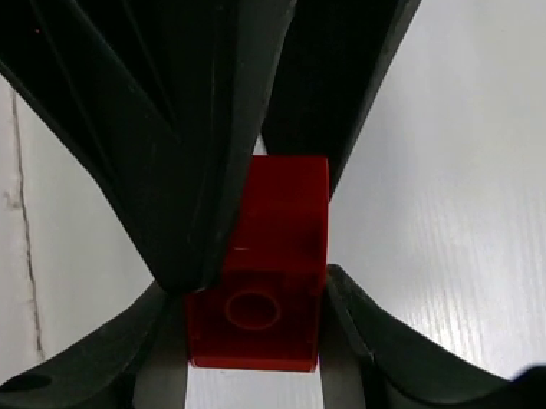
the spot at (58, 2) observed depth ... 94 mm
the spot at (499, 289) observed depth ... 321 mm
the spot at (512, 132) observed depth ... 320 mm
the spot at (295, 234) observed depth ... 117 mm
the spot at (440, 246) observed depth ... 327 mm
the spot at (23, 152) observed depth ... 378 mm
